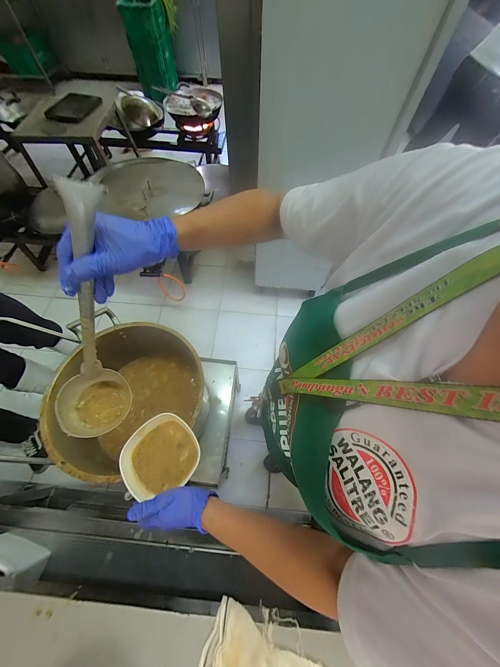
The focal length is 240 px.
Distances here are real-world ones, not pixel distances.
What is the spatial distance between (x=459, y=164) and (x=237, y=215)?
24.6cm

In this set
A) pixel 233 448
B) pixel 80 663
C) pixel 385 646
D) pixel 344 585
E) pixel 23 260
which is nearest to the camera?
pixel 385 646

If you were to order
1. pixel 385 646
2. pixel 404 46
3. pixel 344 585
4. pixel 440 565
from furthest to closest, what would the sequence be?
pixel 404 46, pixel 344 585, pixel 385 646, pixel 440 565

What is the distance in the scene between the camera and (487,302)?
0.490ft

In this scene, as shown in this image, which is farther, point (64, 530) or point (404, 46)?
point (64, 530)

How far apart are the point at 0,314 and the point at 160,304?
1.005m

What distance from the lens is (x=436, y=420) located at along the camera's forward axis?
15.8 cm

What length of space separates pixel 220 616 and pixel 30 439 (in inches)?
54.31

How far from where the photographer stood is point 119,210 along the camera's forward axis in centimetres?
133.6

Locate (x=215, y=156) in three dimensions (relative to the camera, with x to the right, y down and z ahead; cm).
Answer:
(-31.1, -158.1, 210.8)

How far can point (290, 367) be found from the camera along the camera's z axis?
30.7cm

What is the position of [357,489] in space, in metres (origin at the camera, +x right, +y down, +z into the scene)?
(0.089, 0.129, 0.195)

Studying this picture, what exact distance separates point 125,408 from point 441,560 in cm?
49.5

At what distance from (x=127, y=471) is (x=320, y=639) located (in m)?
0.382

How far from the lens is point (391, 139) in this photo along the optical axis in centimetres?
75.6

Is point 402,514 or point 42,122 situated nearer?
point 402,514

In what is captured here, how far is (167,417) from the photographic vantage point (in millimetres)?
467

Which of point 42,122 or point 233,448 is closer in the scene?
point 233,448

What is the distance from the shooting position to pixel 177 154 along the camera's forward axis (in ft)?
6.706

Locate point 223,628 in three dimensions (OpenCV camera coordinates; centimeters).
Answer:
(-3.7, 41.4, 33.0)

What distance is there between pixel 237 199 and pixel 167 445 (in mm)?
454

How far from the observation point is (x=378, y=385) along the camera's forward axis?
0.192 meters

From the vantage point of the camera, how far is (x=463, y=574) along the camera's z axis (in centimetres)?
13.9
